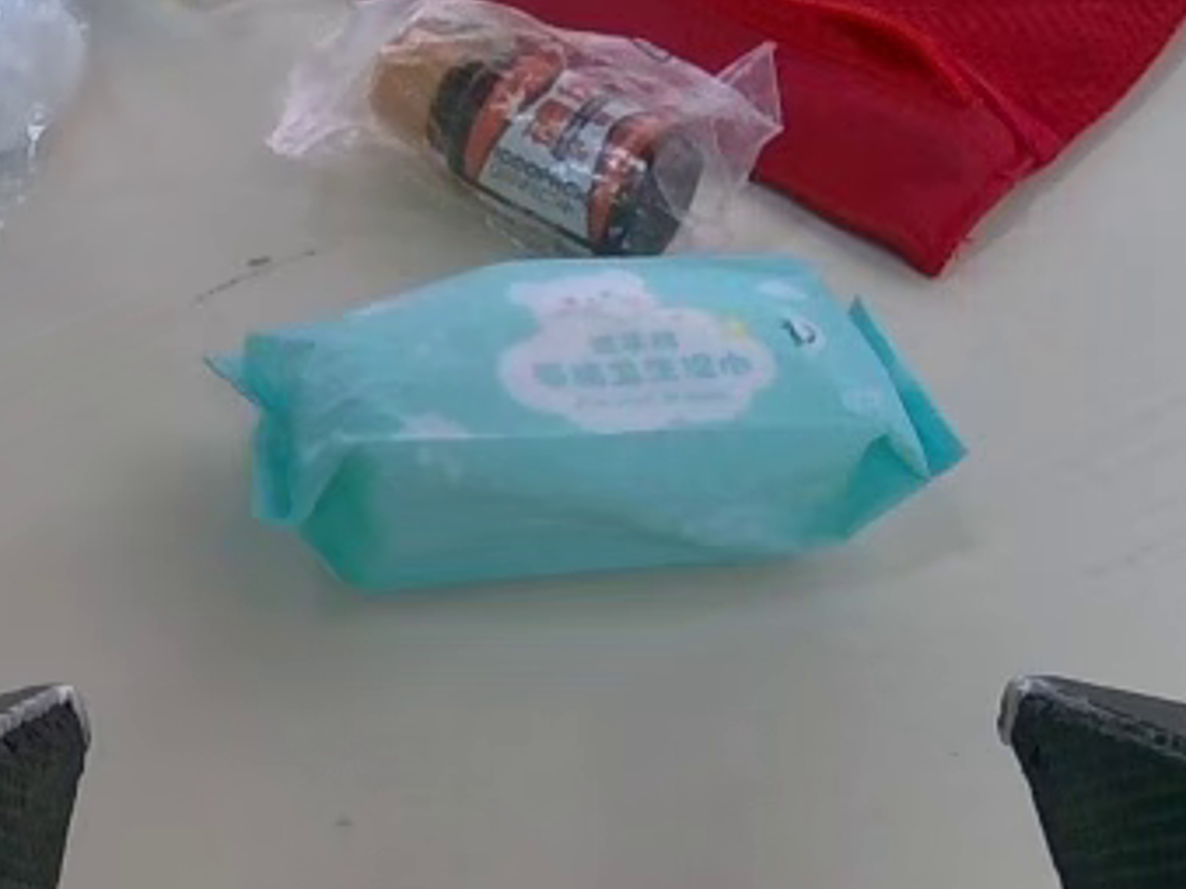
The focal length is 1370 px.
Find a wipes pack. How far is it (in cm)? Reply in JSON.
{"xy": [582, 425], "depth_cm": 19.5}
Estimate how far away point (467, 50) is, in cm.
25.5
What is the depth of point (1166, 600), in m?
0.217
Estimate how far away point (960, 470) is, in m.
0.232
